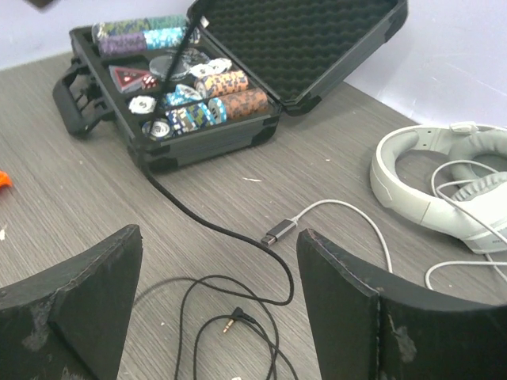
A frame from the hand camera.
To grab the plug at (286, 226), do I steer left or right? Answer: right
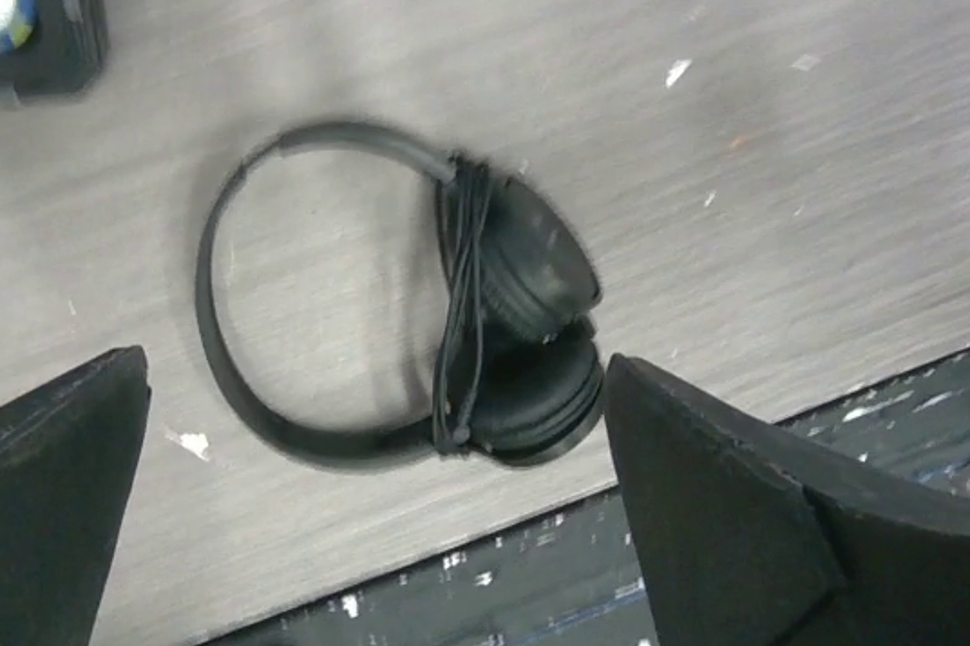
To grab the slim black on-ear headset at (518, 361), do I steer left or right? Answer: right
